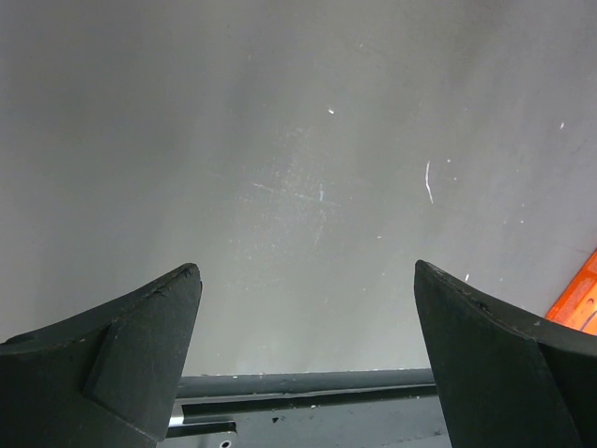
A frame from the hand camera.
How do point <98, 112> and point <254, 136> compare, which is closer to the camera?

point <98, 112>

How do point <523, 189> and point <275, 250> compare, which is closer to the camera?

point <275, 250>

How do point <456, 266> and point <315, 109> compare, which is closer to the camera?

point <315, 109>

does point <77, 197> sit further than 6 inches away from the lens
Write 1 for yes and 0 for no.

1

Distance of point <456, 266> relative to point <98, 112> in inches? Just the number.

13.6

